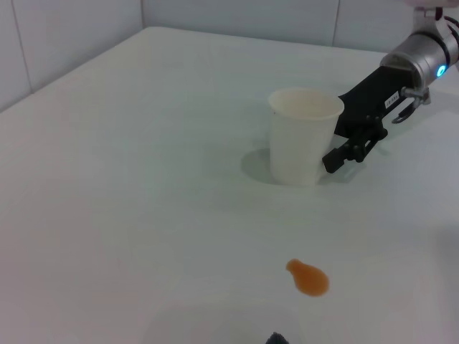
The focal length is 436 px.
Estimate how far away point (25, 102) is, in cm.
56.6
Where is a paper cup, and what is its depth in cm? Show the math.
Pixel: (301, 146)
Opposite edges: (306, 88), (306, 185)
Size in pixels = 185 - 88 = 97 px
Real size ≈ 9.8 cm
Depth = focal length * real size / size in pixels = 436 * 9.8 / 97 = 44.0 cm
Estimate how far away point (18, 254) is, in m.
0.34
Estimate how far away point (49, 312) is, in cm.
29.6
